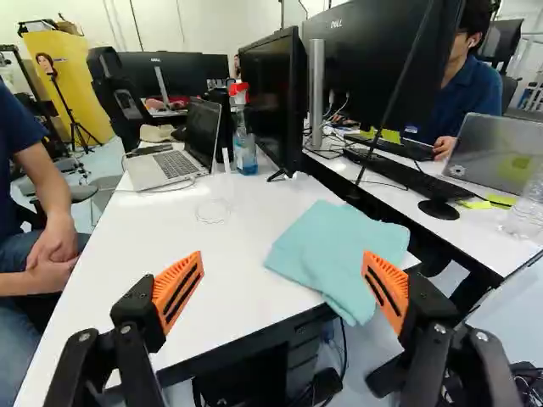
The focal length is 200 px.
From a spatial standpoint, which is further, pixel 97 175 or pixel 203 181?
pixel 97 175

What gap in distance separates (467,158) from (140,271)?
0.877 meters

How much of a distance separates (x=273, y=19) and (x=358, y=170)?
4597 mm

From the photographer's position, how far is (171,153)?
0.838 m

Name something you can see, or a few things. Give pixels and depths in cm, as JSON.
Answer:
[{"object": "spray bottle", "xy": [245, 148], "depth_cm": 65.0}, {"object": "laptop", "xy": [175, 161], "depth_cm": 75.9}, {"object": "green towel", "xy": [335, 250], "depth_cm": 39.1}, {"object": "monitor", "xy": [277, 103], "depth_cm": 56.2}, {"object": "worktop", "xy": [215, 268], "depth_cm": 36.7}]

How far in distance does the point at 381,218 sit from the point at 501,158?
0.371m

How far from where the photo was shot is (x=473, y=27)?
64.6cm

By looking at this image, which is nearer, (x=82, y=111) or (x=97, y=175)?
(x=97, y=175)

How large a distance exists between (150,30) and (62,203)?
4360 mm

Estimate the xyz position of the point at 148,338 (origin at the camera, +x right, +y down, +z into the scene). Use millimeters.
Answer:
(-73, 71, 112)

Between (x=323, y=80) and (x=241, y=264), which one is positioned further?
(x=323, y=80)

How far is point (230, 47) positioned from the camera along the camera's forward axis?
12.021ft

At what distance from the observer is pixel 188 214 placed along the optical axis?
0.505 metres

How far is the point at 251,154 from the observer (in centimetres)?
66.5

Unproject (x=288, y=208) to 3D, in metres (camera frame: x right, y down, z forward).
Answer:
(0.025, -0.009, 0.531)

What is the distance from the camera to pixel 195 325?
0.935 ft

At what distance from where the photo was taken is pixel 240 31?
363.1cm

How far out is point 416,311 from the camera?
0.109 meters
